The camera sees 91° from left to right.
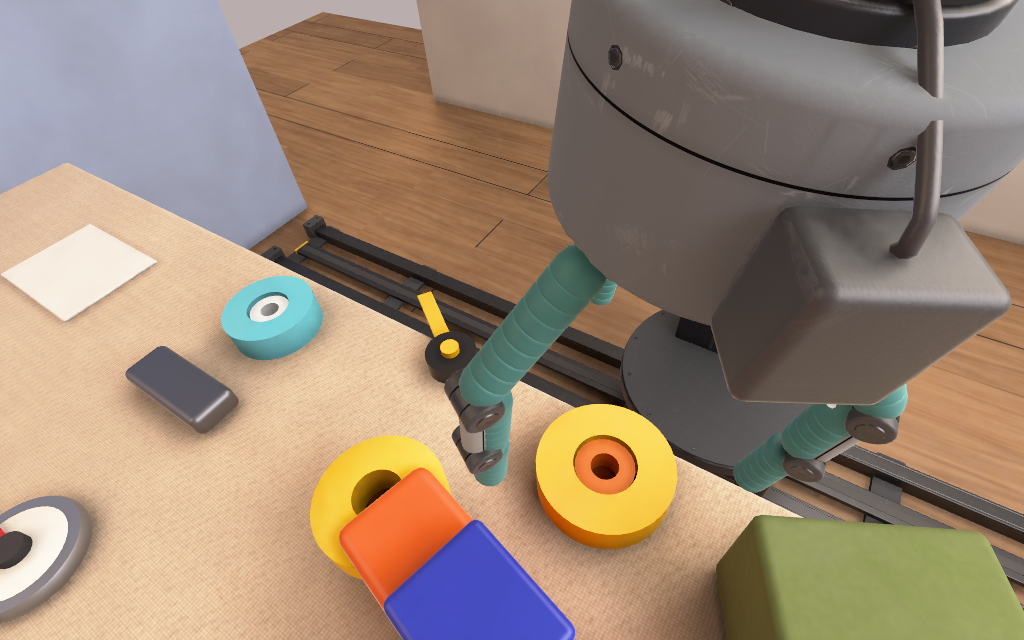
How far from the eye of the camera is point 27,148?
1253 millimetres

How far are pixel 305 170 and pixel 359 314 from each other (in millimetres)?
1876

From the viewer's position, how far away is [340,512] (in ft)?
1.24

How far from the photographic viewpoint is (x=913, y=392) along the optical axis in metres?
1.32

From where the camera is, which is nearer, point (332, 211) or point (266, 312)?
point (266, 312)

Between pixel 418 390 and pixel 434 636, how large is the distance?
0.29m

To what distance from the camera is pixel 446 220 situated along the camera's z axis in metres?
1.93

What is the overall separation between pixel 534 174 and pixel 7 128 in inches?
62.19

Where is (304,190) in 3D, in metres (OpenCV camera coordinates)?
(-0.869, -0.542, 2.122)

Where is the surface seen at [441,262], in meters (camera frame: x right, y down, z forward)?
(-0.246, -0.201, 1.766)

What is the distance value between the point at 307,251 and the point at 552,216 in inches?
35.37

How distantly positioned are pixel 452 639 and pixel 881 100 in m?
0.30

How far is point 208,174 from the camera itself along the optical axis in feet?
5.42

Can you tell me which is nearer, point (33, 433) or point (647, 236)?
point (647, 236)

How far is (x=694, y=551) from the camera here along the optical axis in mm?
418

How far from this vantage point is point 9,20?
1147mm

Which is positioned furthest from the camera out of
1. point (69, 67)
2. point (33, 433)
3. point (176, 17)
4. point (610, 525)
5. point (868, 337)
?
point (176, 17)

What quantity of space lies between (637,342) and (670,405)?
17.5 cm

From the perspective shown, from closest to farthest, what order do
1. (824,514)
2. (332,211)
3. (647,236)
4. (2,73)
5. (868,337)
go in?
(868,337)
(647,236)
(824,514)
(2,73)
(332,211)

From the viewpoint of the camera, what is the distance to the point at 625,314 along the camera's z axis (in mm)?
1555

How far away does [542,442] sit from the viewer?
1.489ft

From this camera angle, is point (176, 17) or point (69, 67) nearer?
point (69, 67)

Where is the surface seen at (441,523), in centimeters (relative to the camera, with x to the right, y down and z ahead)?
(-5.0, 14.3, 35.6)
